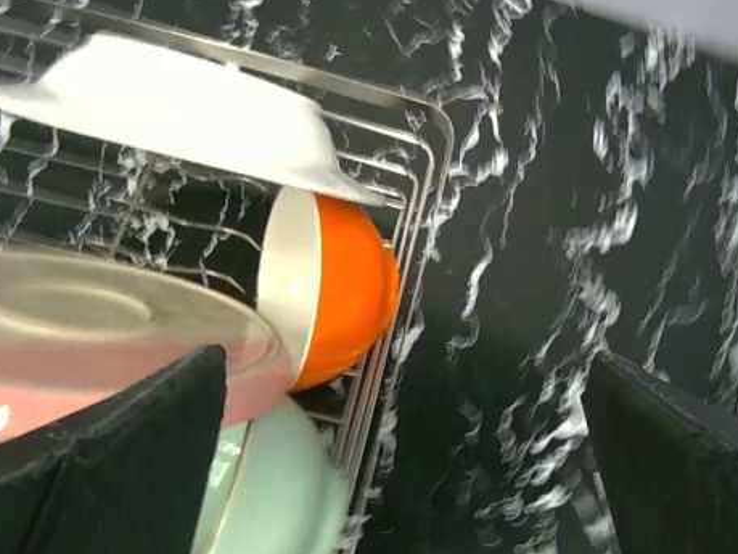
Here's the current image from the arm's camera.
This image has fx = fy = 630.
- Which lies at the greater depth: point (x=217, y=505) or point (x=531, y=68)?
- Between point (x=217, y=505) and point (x=531, y=68), the more distant from the lens is point (x=531, y=68).
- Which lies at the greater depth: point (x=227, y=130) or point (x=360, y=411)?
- Between point (x=227, y=130) and point (x=360, y=411), the more distant from the lens is point (x=360, y=411).
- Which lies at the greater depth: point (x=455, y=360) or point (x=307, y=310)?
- Between point (x=455, y=360) and point (x=307, y=310), the more distant from the lens is point (x=455, y=360).
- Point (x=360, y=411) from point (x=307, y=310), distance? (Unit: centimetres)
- As the crow flies, point (x=360, y=411) to point (x=307, y=310) is 13.2 cm.
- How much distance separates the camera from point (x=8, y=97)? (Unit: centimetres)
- Along the camera's viewing axis, point (x=8, y=97) is 25.2 cm out.
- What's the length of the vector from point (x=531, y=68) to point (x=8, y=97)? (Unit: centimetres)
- The distance of point (x=531, y=68) from point (x=8, y=97) is about 39.6 cm.
